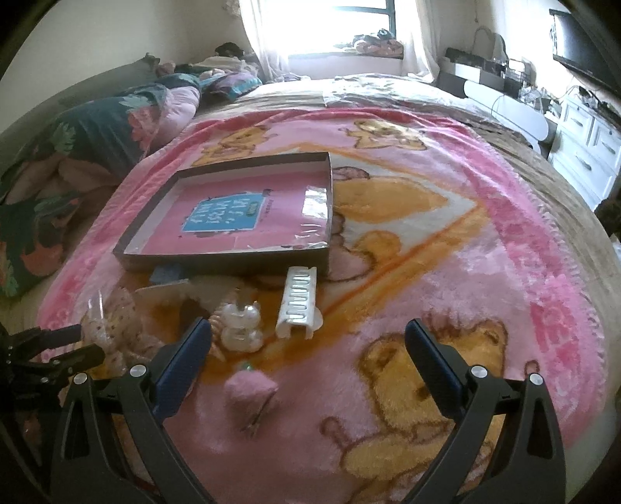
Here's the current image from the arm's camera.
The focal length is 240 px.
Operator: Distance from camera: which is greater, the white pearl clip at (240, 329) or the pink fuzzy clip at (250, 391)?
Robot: white pearl clip
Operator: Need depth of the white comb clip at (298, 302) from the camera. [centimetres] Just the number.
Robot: 18.7
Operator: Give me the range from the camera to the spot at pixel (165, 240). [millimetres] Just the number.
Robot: 314
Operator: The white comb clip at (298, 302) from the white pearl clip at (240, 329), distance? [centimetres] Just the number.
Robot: 5.4
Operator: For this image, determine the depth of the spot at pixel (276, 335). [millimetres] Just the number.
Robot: 204
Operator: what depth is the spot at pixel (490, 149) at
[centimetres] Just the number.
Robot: 44.0
